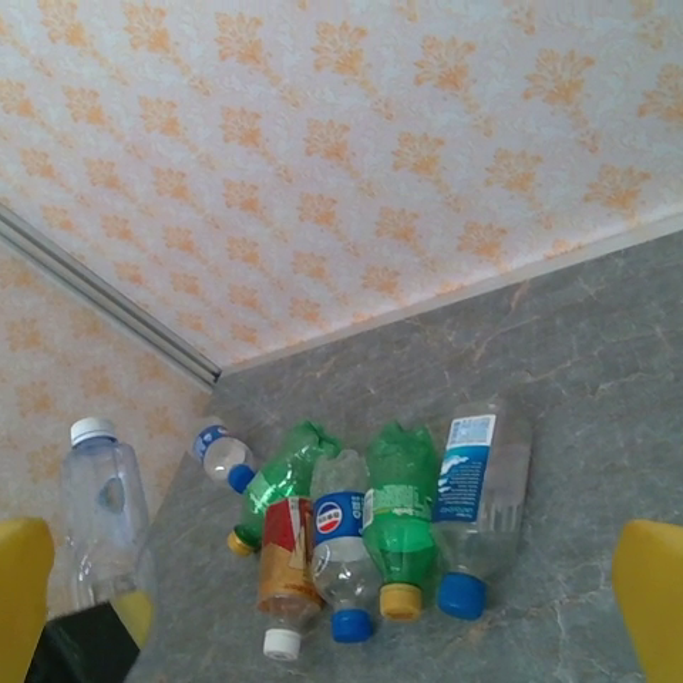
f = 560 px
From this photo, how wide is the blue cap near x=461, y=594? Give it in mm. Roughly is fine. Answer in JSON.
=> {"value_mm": 29}
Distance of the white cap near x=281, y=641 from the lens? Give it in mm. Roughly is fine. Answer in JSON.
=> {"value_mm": 454}
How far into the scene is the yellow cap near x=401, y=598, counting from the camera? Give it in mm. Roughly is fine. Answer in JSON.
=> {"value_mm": 399}
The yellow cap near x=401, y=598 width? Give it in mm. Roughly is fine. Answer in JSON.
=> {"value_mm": 29}
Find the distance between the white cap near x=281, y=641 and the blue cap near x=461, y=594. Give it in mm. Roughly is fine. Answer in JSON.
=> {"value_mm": 171}
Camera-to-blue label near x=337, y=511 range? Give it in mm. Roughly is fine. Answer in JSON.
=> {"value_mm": 475}
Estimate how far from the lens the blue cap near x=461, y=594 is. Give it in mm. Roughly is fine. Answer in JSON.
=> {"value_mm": 372}
